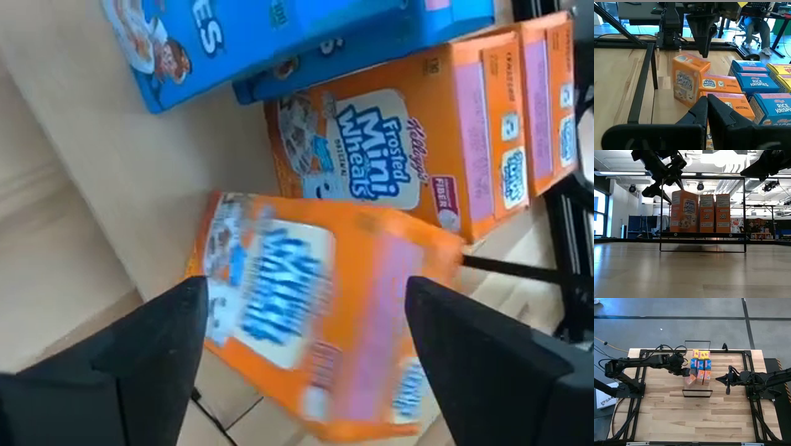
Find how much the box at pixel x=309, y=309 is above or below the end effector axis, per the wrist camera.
Looks like 2 centimetres down.
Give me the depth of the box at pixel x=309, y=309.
Close to 14 centimetres.
